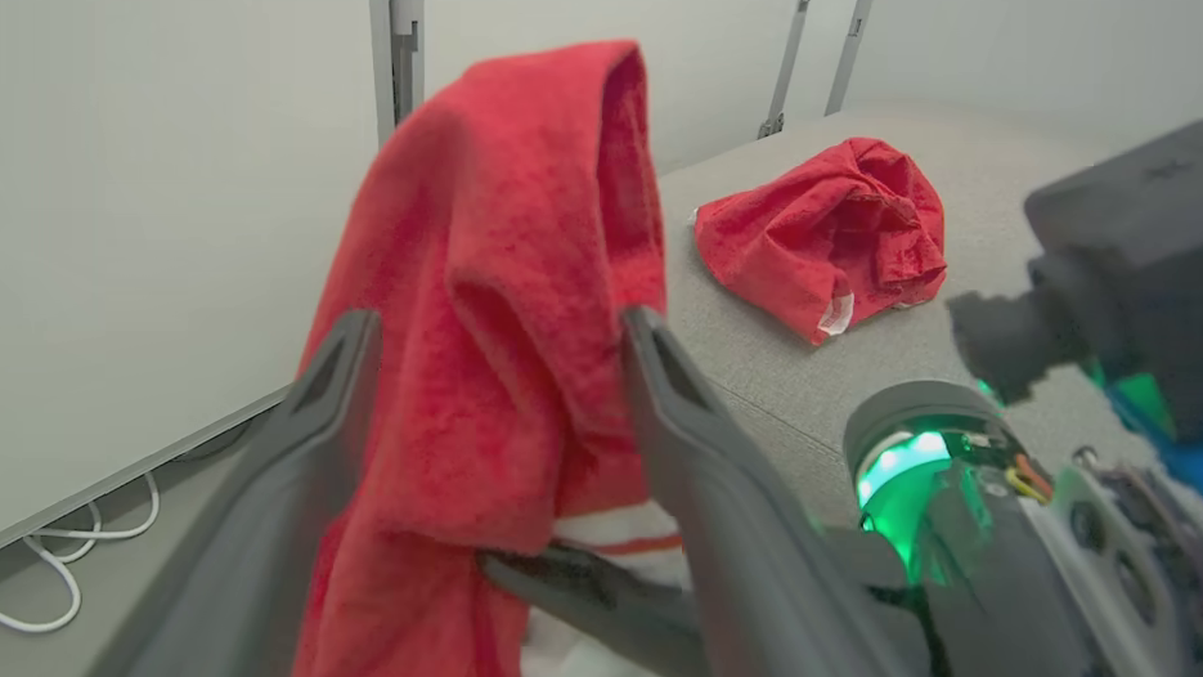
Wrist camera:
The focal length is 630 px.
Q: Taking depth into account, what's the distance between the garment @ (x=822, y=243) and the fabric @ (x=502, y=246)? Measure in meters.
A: 0.429 m
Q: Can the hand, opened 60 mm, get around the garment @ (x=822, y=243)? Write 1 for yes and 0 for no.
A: 0
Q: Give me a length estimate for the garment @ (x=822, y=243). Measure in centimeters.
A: 18.2 cm
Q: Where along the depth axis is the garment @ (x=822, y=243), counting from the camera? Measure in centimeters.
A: 46.2 cm
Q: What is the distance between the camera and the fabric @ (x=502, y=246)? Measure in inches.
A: 4.0 in
